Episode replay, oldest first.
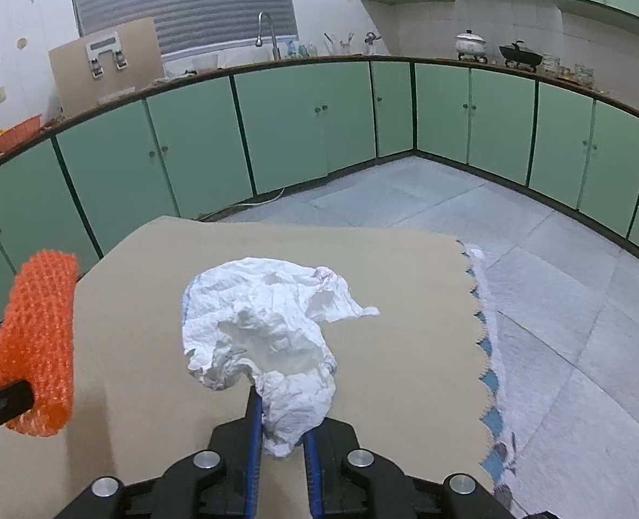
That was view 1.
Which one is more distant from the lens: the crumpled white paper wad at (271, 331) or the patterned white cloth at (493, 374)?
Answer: The patterned white cloth is farther.
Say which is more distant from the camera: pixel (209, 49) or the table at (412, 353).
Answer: Pixel (209, 49) is deeper.
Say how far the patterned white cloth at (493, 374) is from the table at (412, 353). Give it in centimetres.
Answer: 7.4cm or so.
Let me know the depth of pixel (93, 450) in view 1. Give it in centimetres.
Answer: Around 19.4cm.
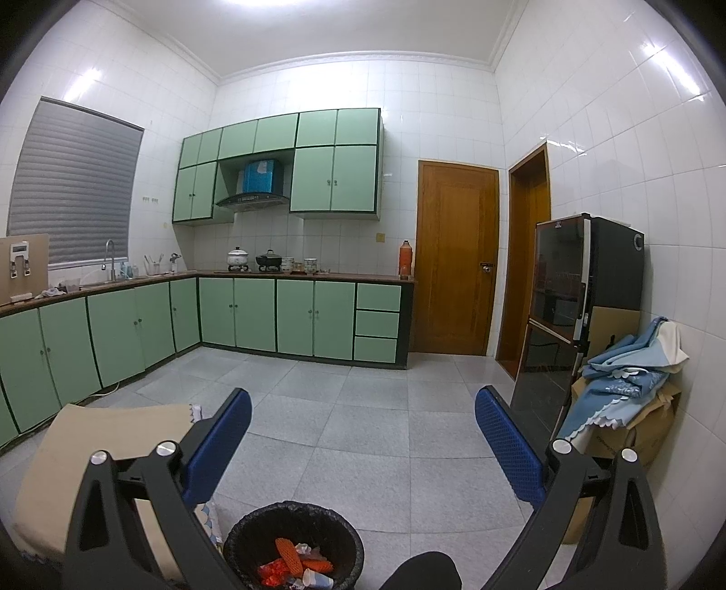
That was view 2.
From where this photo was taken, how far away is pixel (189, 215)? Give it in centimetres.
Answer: 249.4cm or so.
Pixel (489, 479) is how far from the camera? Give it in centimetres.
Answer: Estimated at 104.3cm.
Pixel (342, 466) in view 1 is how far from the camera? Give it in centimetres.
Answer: It's 7.6cm away.
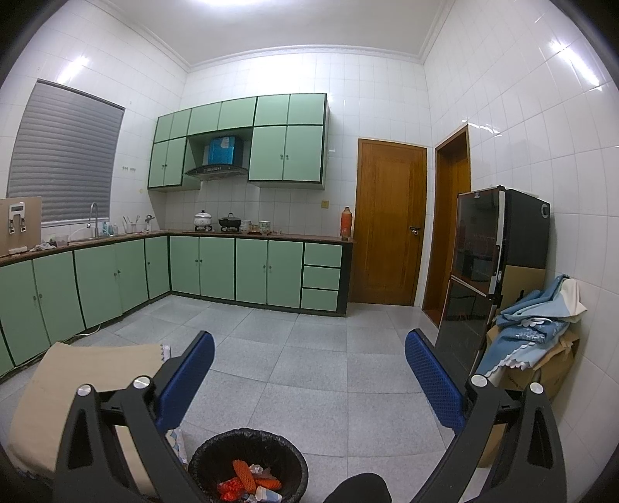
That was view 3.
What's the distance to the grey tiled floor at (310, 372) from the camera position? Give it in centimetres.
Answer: The camera is 144.9cm from the grey tiled floor at (310, 372).
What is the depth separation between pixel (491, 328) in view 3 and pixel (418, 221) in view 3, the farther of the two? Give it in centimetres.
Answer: It's 188.8cm deeper.
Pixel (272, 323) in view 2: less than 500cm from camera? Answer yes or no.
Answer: Yes
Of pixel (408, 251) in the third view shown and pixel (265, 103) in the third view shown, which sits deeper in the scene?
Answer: Pixel (408, 251) in the third view shown is the more distant one.
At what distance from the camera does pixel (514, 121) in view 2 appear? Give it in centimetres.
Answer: Estimated at 206.8cm.
